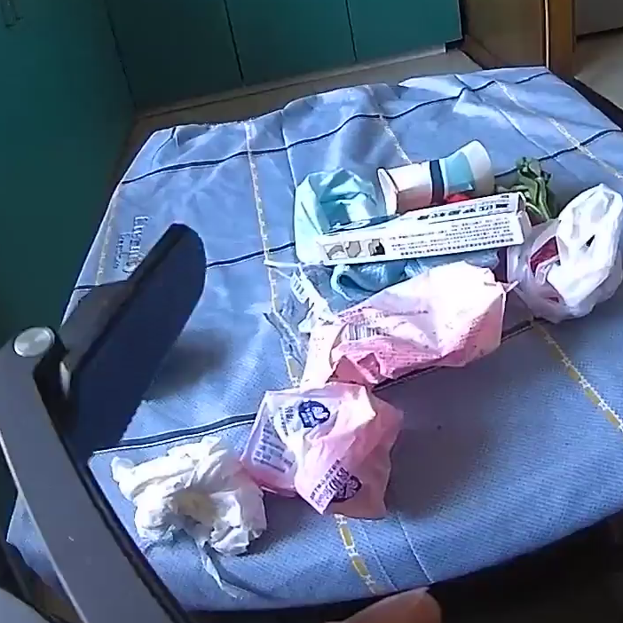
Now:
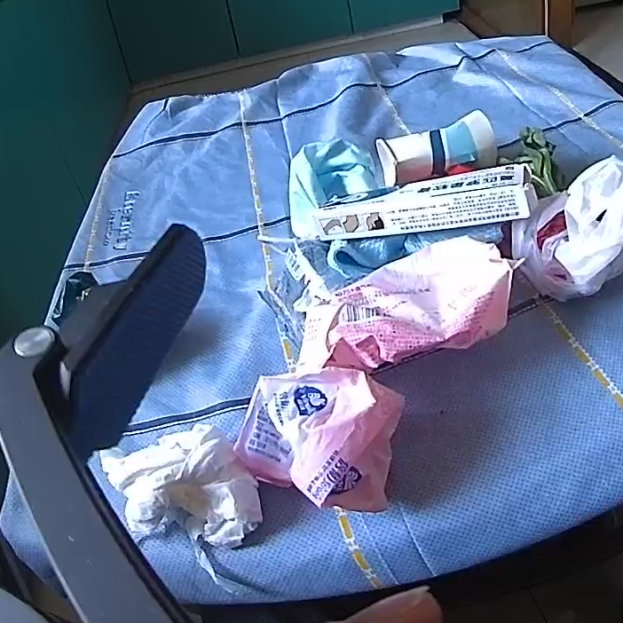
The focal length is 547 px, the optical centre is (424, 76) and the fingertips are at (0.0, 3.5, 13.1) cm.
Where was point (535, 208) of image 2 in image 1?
[529, 235]
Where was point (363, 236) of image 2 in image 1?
[365, 261]
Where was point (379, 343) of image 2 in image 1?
[379, 360]
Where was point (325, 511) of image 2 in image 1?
[327, 519]
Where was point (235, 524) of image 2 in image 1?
[241, 531]
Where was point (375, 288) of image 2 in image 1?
[376, 310]
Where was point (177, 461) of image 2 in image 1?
[186, 470]
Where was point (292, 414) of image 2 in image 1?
[296, 426]
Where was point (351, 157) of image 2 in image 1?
[354, 186]
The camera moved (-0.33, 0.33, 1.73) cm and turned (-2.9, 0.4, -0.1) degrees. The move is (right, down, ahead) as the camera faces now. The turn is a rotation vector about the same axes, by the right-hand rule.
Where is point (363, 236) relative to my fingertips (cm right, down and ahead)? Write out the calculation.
Same point in image 1: (365, 261)
Lens distortion: small
Without the rotation = (365, 261) rotated by (2.9, -0.4, 0.1) degrees = (362, 231)
Shift in y = 231 − 236 = -5 px, too small to triangulate
Depth by eye ≈ 32.6 cm
Right of the camera ≈ -3.8 cm
Down from the camera ≈ 9.9 cm
From the fingertips = (right, down, depth) − fingertips = (-3.8, 9.9, 32.6) − (0.0, 3.5, 13.1) = (-3.8, 6.4, 19.5) cm
Would the fingertips close on that exact spot? no
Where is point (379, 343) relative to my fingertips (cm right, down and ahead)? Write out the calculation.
Same point in image 1: (379, 360)
Lens distortion: too large to triangulate
Depth by eye ≈ 22.3 cm
Right of the camera ≈ -2.0 cm
Down from the camera ≈ 11.9 cm
From the fingertips = (right, down, depth) − fingertips = (-2.0, 11.9, 22.3) − (0.0, 3.5, 13.1) = (-2.0, 8.4, 9.2) cm
Would the fingertips close on that exact spot? no
